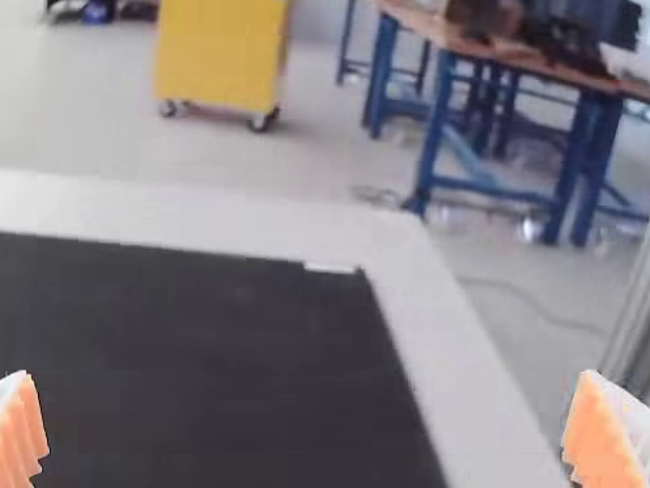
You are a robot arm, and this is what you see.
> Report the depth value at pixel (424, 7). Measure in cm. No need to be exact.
365 centimeters
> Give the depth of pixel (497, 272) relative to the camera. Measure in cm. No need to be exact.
271 centimeters
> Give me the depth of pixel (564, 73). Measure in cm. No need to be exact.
245 centimeters
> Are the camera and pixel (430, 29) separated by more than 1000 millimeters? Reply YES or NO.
YES
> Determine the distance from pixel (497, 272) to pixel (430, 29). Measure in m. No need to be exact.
0.98 meters
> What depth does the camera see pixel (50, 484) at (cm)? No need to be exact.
49 centimeters
